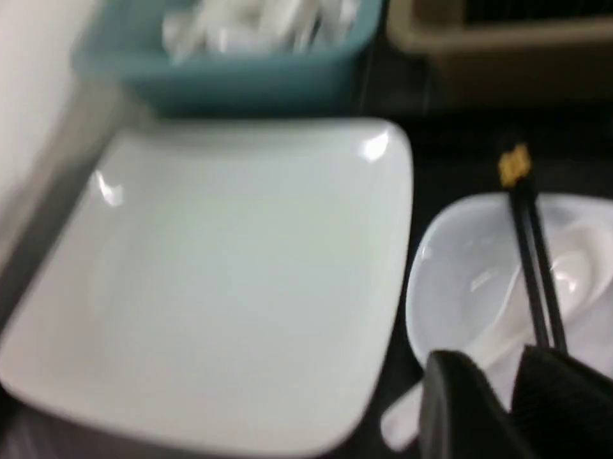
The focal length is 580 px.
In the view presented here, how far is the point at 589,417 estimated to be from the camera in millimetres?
90

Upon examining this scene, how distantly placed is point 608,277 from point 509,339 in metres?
0.06

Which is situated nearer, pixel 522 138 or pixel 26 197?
pixel 522 138

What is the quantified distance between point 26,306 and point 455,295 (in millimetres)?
266

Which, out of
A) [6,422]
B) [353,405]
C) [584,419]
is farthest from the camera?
[6,422]

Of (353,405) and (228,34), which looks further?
(228,34)

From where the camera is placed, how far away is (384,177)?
1.213 ft

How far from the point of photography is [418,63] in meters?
0.43

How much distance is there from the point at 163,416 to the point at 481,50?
0.28m

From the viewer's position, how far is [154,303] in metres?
0.36

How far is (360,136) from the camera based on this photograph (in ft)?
1.28

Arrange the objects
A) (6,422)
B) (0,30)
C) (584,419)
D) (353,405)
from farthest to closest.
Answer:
(0,30) → (6,422) → (353,405) → (584,419)

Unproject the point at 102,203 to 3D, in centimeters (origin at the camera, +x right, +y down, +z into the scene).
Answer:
(-14.6, -1.9, 41.1)

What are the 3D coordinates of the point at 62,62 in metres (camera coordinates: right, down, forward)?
(-0.219, -0.150, 0.516)

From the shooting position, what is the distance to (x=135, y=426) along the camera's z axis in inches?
12.58

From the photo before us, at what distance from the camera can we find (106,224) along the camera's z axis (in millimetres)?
401

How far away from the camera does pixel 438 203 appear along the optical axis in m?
0.36

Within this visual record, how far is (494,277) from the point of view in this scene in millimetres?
323

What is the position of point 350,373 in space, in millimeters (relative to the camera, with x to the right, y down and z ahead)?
(23, 75, 300)

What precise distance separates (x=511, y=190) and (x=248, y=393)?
0.620 feet

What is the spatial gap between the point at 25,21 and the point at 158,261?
0.805ft

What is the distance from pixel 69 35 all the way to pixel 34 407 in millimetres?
343

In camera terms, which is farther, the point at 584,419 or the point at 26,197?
the point at 26,197
